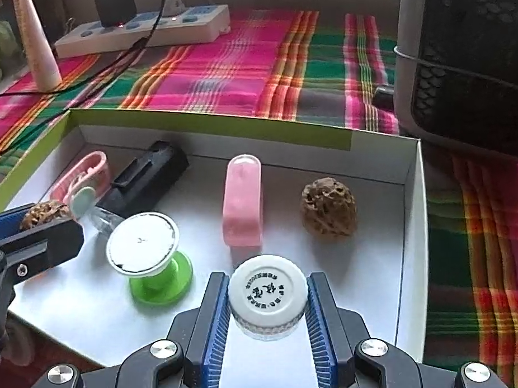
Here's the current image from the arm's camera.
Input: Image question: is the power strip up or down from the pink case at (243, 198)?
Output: up
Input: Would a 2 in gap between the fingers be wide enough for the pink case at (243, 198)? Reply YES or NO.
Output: YES
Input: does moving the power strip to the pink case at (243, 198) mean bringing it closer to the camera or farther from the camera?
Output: closer
